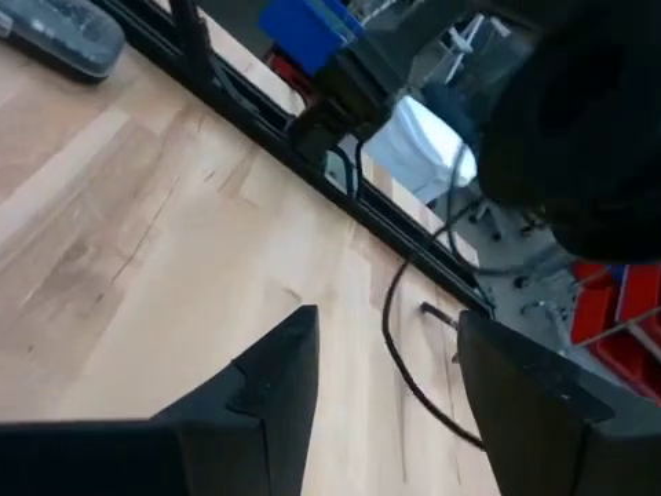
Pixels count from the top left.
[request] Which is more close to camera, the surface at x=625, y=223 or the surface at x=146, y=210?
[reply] The surface at x=625, y=223
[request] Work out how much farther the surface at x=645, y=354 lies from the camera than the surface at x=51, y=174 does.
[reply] 252.2 centimetres
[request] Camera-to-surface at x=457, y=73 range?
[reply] 285.7 centimetres
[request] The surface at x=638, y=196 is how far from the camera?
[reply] 9.8 centimetres
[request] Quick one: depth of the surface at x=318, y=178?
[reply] 52.8 centimetres
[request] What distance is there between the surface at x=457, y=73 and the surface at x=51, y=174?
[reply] 295.0 centimetres
